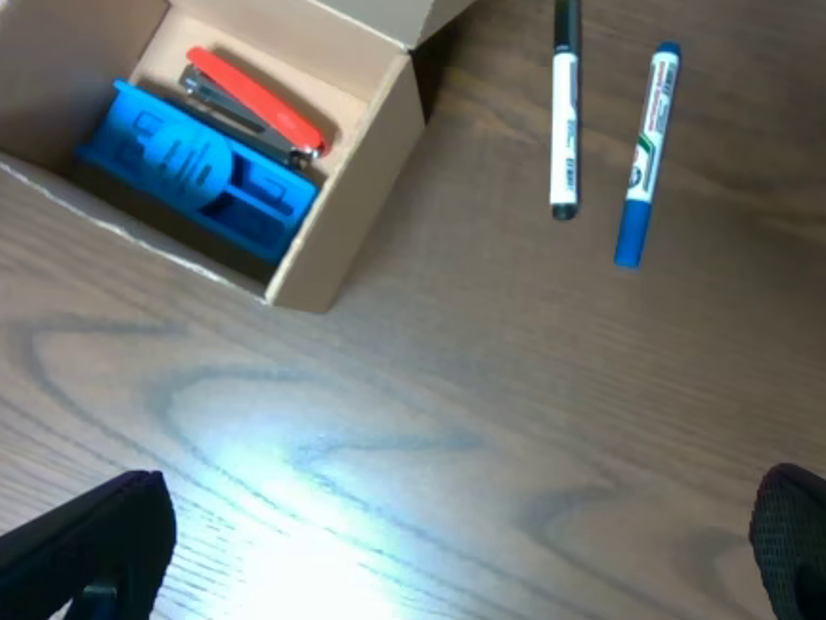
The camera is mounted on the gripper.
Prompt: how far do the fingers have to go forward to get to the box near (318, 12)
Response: 25.2 cm

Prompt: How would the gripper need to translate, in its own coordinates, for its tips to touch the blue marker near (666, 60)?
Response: right by 12.4 cm / up by 4.0 cm / forward by 32.3 cm

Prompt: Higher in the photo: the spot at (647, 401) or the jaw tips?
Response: the spot at (647, 401)

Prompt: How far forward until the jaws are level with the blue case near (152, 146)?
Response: 28.8 cm

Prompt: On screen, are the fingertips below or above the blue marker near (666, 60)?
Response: below

